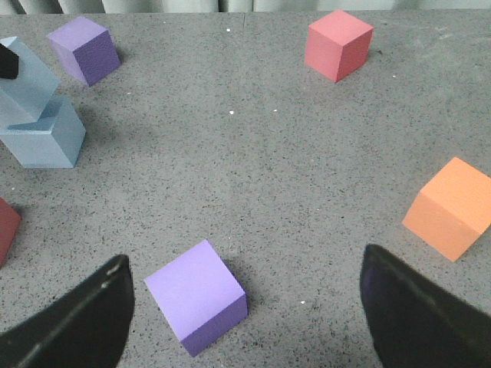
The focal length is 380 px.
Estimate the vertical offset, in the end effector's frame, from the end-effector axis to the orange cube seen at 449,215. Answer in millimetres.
80 millimetres down
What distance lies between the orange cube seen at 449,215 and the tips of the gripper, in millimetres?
283 millimetres
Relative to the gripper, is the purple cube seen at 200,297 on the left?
Yes
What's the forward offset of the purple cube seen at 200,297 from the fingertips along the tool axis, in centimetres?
14.8 centimetres
